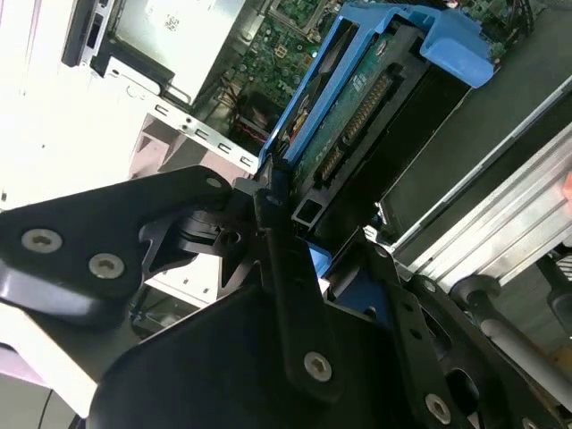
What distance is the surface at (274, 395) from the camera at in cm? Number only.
6.2
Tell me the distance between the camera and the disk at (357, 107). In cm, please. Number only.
11.2
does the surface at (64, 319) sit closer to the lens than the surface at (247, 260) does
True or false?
True
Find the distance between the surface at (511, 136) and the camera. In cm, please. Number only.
29.0
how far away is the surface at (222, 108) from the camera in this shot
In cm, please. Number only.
35.3
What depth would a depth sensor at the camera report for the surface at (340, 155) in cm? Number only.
11.8
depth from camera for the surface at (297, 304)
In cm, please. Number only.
7.6
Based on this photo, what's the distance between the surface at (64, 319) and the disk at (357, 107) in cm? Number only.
9.5
